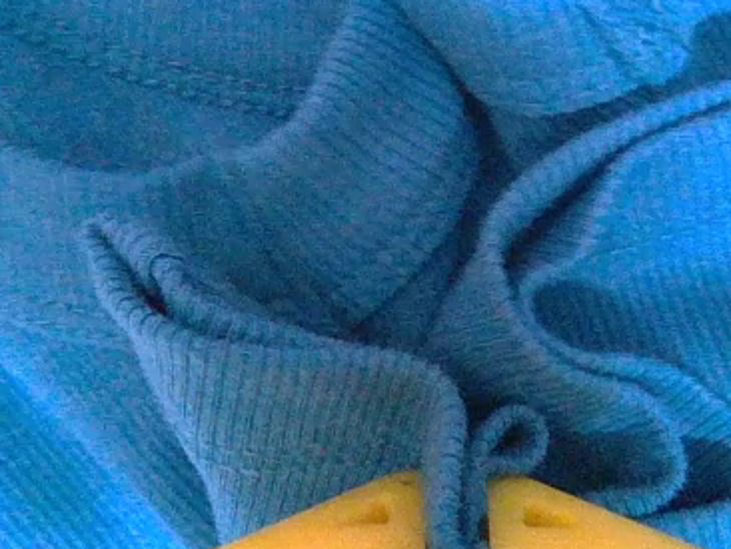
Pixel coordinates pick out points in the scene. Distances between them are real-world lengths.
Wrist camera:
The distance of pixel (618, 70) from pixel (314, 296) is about 1.7 in.
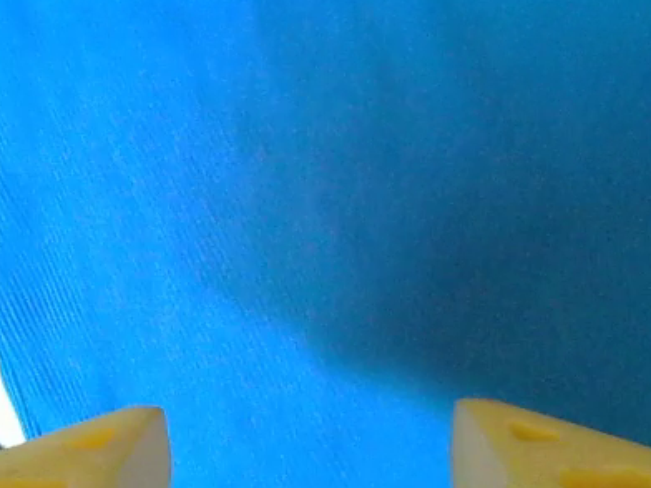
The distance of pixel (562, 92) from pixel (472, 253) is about 1.3 in.
